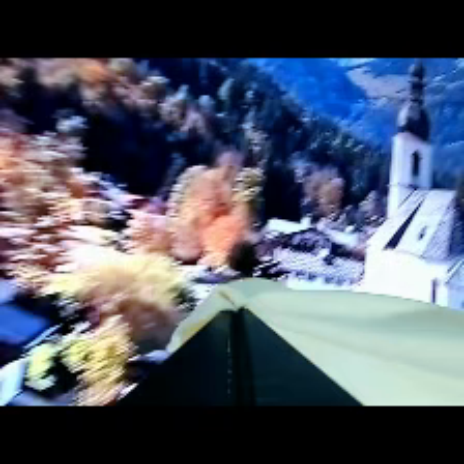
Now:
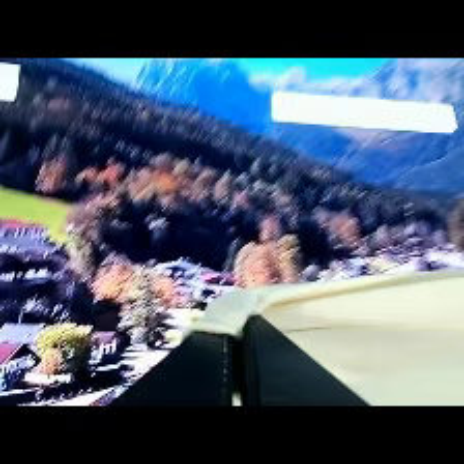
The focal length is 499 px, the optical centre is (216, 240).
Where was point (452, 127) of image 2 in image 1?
out of view
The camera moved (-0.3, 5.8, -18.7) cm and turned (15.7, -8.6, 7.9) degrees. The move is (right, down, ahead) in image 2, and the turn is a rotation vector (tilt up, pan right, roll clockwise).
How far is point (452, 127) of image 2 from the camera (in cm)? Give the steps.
Match in image 1: out of view, so can't triangulate
Depth: about 76.0 cm
